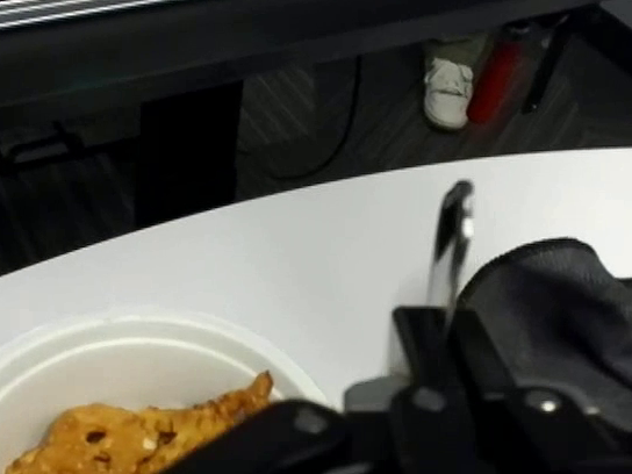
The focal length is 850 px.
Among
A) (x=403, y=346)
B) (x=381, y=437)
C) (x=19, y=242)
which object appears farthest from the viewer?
(x=19, y=242)

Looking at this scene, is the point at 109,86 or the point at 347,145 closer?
the point at 109,86

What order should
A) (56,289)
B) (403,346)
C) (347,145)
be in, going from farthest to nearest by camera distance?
(347,145) → (56,289) → (403,346)

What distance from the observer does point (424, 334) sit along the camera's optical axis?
0.508 feet

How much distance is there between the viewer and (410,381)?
14.4 centimetres

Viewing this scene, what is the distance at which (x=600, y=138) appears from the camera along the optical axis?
1.921 m

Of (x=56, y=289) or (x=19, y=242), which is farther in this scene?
(x=19, y=242)

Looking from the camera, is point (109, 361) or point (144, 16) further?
point (144, 16)

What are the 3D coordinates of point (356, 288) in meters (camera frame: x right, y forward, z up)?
(0.021, 0.456, -0.028)

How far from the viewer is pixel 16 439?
1.063ft

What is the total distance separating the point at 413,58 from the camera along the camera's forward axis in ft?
6.786

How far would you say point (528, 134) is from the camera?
190.2 cm

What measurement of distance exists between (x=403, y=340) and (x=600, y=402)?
26.3cm

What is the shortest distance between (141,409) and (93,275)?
10.1 centimetres

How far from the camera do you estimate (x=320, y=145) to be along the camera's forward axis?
177.9 cm

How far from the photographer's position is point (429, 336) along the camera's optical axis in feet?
0.505

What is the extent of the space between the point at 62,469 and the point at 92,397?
0.036m

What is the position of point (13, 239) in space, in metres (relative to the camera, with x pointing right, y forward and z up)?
(-0.523, 1.450, -0.005)

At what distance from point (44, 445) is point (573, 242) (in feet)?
0.815

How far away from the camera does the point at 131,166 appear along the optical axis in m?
1.627

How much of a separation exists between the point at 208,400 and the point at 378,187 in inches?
8.33

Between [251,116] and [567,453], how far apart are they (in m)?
1.727

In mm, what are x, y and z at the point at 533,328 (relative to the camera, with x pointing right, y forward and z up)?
(106, 422, -45)
